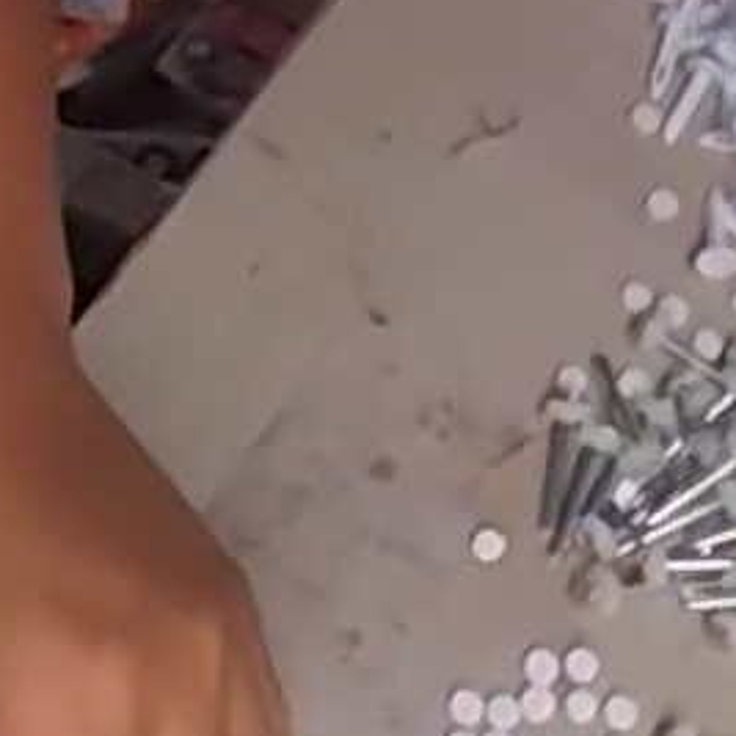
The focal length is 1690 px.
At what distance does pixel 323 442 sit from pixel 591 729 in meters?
0.088

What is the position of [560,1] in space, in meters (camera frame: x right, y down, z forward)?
(0.052, -0.099, 0.449)

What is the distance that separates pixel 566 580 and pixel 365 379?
66 mm

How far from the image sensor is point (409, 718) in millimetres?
375

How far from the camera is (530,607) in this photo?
38.5 cm

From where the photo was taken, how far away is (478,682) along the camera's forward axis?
14.89 inches

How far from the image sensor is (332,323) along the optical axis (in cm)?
40.6

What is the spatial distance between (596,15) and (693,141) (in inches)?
1.84

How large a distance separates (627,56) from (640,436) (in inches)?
4.28

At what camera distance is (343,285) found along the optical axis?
16.10 inches

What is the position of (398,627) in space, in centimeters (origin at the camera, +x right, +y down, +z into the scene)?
(0.7, 5.8, 38.2)

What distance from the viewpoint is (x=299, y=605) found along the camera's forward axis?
0.383 metres

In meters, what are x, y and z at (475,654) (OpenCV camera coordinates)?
(0.024, 0.064, 0.381)

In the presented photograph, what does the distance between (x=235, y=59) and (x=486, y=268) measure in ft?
1.658

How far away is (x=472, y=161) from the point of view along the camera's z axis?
0.425 metres

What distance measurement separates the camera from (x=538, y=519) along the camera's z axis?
39.2 cm

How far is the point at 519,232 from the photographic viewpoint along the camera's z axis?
0.419 m
